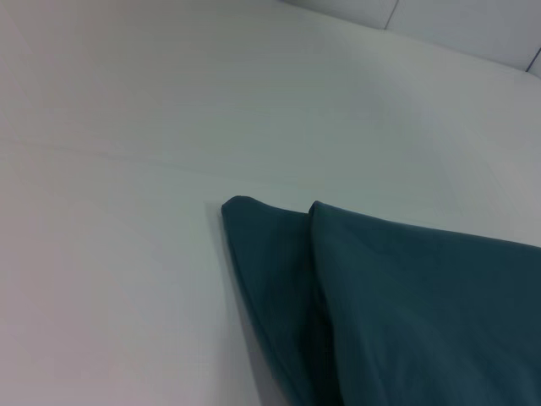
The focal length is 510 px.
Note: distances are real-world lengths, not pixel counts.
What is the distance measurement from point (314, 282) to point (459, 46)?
91.5cm

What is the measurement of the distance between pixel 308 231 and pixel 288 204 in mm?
34

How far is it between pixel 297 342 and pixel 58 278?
121 millimetres

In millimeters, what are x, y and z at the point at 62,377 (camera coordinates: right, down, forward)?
(-81, 68, 208)

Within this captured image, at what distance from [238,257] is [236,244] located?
0.011m

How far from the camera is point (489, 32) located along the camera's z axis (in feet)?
3.464

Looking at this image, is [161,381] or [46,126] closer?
[161,381]

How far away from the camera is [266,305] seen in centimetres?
27.5

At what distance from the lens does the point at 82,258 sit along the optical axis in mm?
262

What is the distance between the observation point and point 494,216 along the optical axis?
1.533 feet

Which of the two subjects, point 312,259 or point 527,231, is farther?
point 527,231

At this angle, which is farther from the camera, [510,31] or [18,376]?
[510,31]

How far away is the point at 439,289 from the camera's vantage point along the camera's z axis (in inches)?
13.74

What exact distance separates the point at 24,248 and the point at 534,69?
1.164m

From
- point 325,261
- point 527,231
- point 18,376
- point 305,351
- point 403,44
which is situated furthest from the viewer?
point 403,44

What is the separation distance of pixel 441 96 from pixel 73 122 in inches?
21.60

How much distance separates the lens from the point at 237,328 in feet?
0.848

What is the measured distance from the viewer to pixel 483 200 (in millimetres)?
490

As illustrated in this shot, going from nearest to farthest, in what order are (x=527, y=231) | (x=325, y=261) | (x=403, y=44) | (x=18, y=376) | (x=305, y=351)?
(x=18, y=376) < (x=305, y=351) < (x=325, y=261) < (x=527, y=231) < (x=403, y=44)

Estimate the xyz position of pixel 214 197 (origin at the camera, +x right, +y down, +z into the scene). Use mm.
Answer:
(-34, -6, 345)

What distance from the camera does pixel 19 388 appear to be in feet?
0.651

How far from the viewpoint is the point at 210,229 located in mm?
315

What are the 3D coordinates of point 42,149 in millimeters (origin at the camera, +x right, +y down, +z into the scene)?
(-139, -36, 325)
